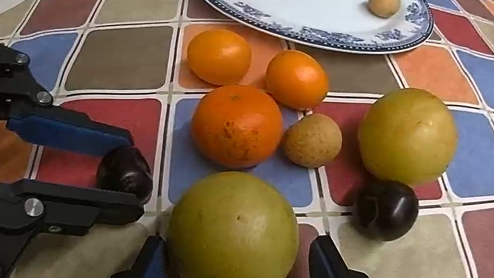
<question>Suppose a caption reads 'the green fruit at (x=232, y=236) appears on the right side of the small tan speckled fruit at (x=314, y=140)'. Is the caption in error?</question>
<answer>yes</answer>
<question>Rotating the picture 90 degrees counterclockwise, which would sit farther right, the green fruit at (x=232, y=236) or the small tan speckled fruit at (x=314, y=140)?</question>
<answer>the green fruit</answer>
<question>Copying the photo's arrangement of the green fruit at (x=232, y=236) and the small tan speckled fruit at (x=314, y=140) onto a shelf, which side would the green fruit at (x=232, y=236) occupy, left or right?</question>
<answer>left</answer>
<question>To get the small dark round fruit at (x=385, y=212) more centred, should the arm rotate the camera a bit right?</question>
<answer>yes</answer>
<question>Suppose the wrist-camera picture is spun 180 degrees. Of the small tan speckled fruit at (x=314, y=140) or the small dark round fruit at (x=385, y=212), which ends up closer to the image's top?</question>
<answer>the small dark round fruit</answer>
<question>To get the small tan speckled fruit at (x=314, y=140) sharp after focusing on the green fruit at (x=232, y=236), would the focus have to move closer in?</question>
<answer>no</answer>
